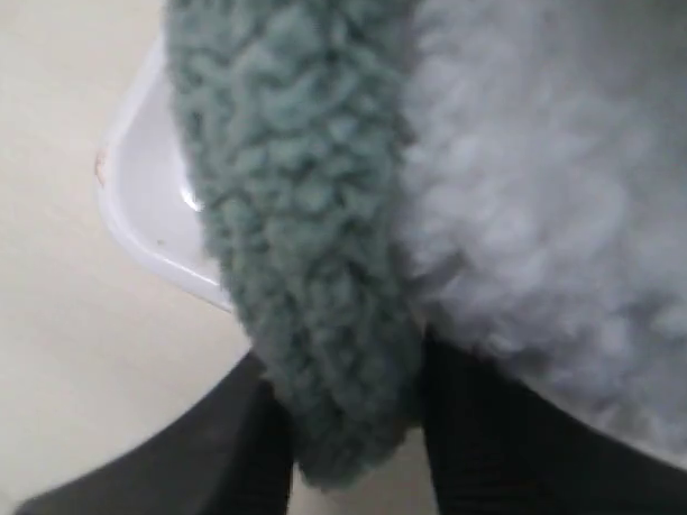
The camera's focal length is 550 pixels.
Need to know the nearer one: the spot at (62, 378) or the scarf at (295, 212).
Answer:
scarf at (295, 212)
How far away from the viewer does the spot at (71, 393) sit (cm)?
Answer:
15.4
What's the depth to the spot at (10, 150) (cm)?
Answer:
17.1
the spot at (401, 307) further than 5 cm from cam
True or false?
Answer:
true
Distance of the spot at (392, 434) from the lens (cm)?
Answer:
10.1
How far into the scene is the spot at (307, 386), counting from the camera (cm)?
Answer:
9.0
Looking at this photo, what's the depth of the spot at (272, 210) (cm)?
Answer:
7.7
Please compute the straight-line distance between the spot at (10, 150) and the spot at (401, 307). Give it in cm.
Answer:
14.5
